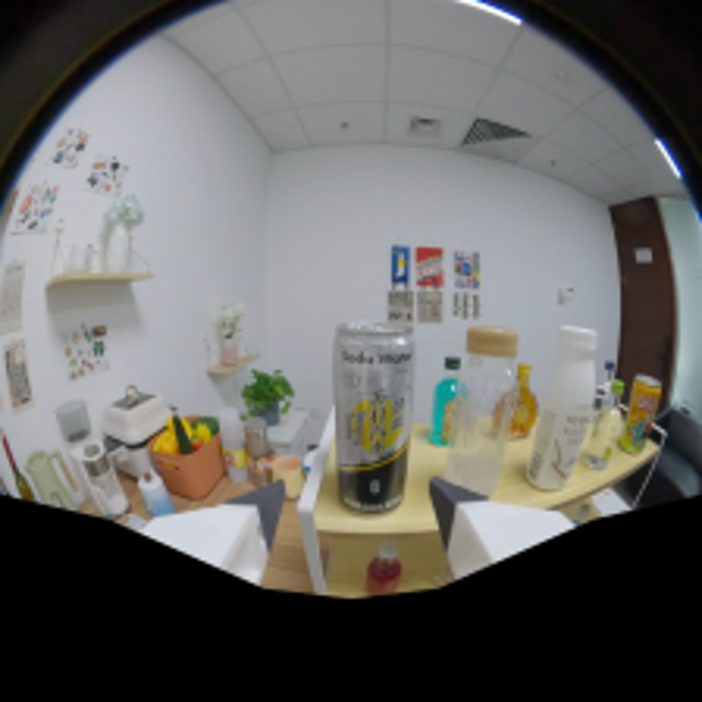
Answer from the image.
The red-capped bottle at (x=380, y=568) sits 22 cm from the camera.
Along the camera's viewing axis, the white bottle at (x=562, y=412) is 17 cm out.
Measured from the camera, the farther of the fruit basket at (x=189, y=465) and the spot at pixel (x=418, y=415) is the spot at pixel (x=418, y=415).
The spot at pixel (x=415, y=255) has a depth from the camera of 187 cm.
